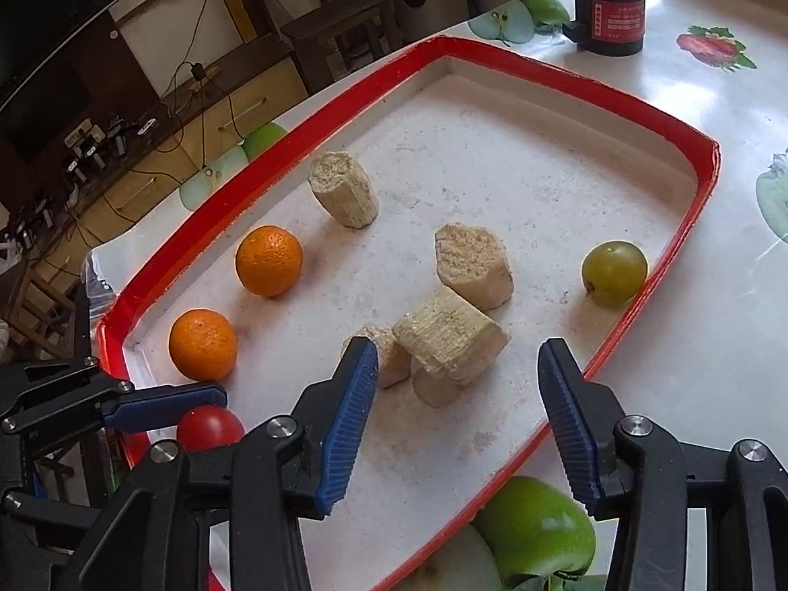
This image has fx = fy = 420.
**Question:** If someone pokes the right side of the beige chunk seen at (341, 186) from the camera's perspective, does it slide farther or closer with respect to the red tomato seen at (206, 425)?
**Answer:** closer

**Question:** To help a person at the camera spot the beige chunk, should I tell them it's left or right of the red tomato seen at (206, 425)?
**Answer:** right

